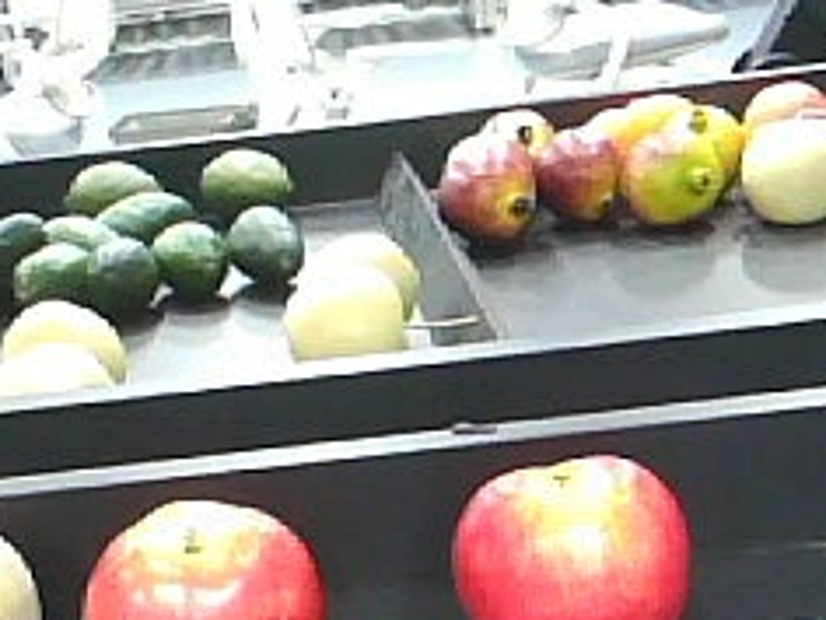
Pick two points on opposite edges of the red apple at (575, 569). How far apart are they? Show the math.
Real size ≈ 9.6 cm
Endpoints: (453, 569), (687, 569)
Size in the image = 687 - 453 = 234 px
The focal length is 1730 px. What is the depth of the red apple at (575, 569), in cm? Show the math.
Depth = focal length · real size / size in the image = 1730 · 9.6 / 234 = 71.0 cm
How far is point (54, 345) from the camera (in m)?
1.05
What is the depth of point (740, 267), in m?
1.25
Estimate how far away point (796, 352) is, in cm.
90.7
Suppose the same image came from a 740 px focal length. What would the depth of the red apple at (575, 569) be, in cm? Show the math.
Depth = focal length · real size / size in the image = 740 · 9.6 / 234 = 30.4 cm
